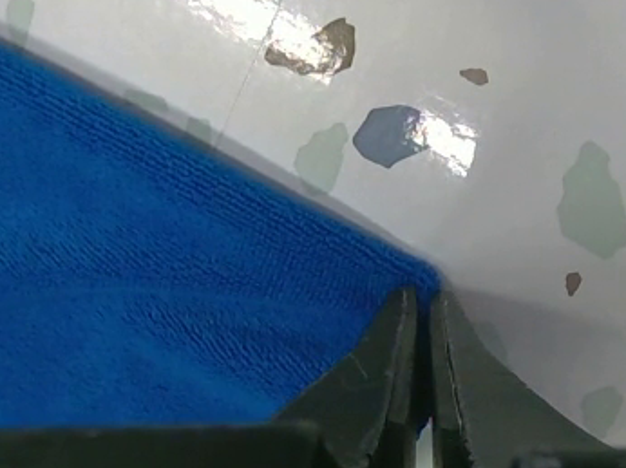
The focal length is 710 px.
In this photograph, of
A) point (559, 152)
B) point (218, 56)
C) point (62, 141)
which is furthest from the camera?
point (62, 141)

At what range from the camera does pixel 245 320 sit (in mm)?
167

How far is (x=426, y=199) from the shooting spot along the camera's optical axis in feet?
0.465

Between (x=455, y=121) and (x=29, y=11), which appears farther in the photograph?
(x=29, y=11)

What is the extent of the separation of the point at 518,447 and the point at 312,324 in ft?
0.302

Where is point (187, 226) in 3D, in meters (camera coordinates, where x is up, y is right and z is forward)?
(0.002, -0.027, 0.163)

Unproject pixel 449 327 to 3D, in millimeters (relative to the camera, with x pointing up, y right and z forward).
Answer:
(-16, 23, 120)

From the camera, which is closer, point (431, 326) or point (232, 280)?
point (431, 326)

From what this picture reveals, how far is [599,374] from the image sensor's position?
0.141 meters

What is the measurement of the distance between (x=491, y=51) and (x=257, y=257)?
6.8cm

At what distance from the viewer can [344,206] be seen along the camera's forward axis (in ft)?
0.491

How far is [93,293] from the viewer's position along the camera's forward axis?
0.180 m

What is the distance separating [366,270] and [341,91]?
3.8cm

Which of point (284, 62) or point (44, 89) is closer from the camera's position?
point (284, 62)

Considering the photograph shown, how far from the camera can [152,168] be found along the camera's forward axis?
0.161 meters

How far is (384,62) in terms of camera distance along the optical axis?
0.440 feet

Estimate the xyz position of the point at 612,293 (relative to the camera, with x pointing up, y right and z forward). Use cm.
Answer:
(-1.2, 5.9, 13.3)

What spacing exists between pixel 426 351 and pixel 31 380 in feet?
0.370

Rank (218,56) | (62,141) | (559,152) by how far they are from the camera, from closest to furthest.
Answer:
(559,152) < (218,56) < (62,141)

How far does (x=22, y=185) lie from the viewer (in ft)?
0.576

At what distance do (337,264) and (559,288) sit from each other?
0.047 m

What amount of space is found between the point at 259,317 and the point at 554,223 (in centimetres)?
7.0

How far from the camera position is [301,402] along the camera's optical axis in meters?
0.091
